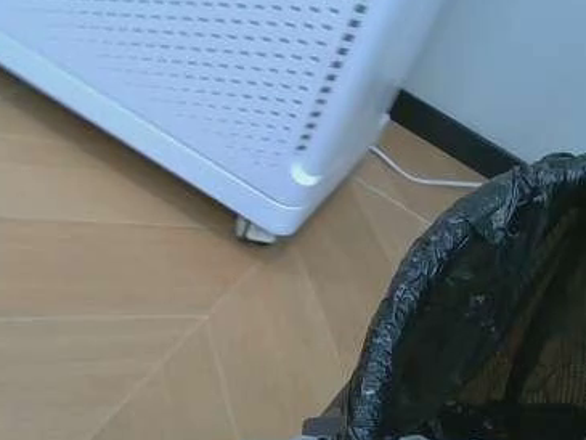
how far is it the point at x=95, y=360 to the point at x=517, y=57
[A] 799 millimetres
[B] 1812 millimetres
[C] 1203 millimetres
Answer: A
Is the point at x=517, y=57 less than 540 millimetres out from the lens?
[A] Yes
[B] No
Answer: B
What depth does the camera see the point at x=79, y=368 at?
[A] 580 millimetres
[B] 1214 millimetres
Answer: A
Does the camera see the point at x=403, y=177 from a shorter distance than the point at x=111, y=387?
[A] Yes
[B] No
Answer: B
Along the viewing direction, how far away is the point at x=227, y=20?
[A] 1544 millimetres
[B] 980 millimetres
[C] 2434 millimetres
[D] 622 millimetres
Answer: D
Distance of the point at x=95, y=360 from the lens?
[A] 1116 millimetres
[B] 592 millimetres
[C] 314 millimetres
Answer: B
Tell me the distance between the camera and the point at x=471, y=101.
[A] 1090 millimetres
[B] 1778 millimetres
Answer: A
